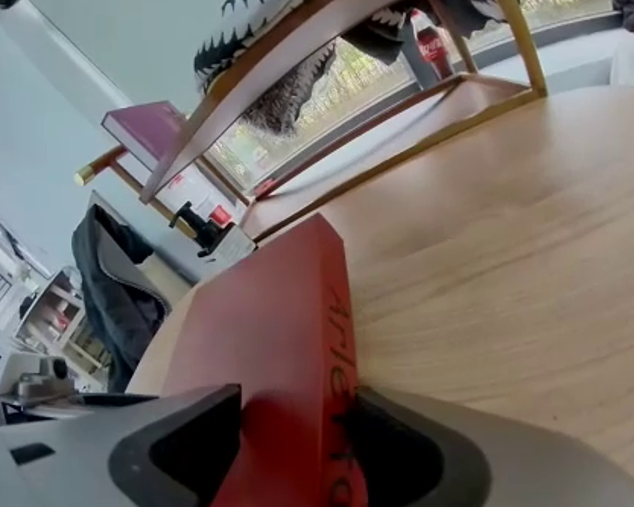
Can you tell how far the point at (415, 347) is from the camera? The range from the camera to the point at (415, 347) is 122 mm.
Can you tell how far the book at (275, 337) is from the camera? The range from the camera to the book at (275, 337) is 106 mm.
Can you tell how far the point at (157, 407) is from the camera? The range from the camera to the point at (157, 407) is 54 mm.
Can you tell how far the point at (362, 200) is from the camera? The range from the camera to the point at (362, 200) is 285 mm.
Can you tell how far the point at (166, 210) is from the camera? The range from the camera to the point at (166, 210) is 429 mm.
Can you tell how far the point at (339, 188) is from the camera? The range from the camera to the point at (339, 188) is 337 mm.
